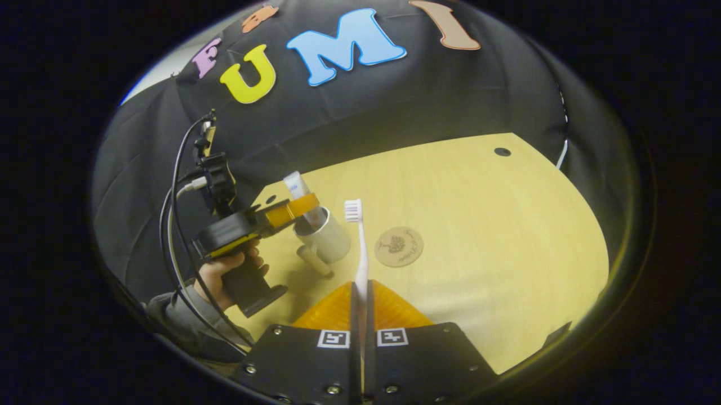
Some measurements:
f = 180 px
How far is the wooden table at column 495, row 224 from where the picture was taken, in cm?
roughly 23.7 centimetres
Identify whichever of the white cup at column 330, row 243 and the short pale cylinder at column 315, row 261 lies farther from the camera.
the white cup
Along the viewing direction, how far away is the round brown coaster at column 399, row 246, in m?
roughly 0.275 metres
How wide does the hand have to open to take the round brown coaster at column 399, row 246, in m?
roughly 0.077 metres
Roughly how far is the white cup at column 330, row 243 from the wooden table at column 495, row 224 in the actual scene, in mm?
roughly 271 millimetres
